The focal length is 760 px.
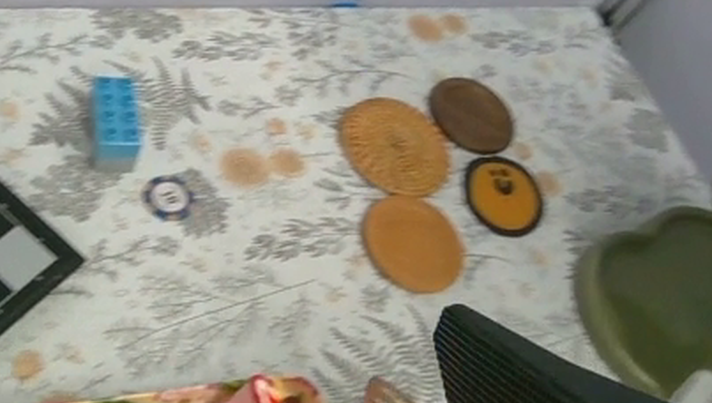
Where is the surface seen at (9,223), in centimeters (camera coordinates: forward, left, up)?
(48.7, 23.5, -1.5)

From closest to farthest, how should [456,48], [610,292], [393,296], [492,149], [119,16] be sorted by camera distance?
[393,296], [119,16], [610,292], [492,149], [456,48]

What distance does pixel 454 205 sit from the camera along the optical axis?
2.269 ft

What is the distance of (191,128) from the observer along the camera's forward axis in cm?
62.0

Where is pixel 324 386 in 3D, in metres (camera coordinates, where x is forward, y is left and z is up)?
(0.546, 0.024, -0.132)

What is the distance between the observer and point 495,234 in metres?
0.694

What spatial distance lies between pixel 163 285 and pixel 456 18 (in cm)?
46.7

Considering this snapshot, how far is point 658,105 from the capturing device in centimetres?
97.0

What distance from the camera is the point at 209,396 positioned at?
0.495m

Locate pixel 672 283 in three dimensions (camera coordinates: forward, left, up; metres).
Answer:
(0.737, -0.279, -0.075)

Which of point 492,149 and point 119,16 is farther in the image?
point 492,149

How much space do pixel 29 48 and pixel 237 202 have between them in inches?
8.49

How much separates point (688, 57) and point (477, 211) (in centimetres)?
39.6

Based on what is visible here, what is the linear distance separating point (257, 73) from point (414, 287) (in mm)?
236

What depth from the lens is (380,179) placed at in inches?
26.35

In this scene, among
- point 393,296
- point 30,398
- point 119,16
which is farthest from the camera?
point 119,16

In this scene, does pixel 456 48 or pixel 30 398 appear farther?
pixel 456 48

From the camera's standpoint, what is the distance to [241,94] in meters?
0.661

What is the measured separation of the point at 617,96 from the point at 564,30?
96mm

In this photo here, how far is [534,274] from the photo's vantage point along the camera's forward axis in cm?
68.7

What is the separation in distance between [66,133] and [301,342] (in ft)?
0.794

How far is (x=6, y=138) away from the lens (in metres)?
0.541

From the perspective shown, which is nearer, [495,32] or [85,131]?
[85,131]
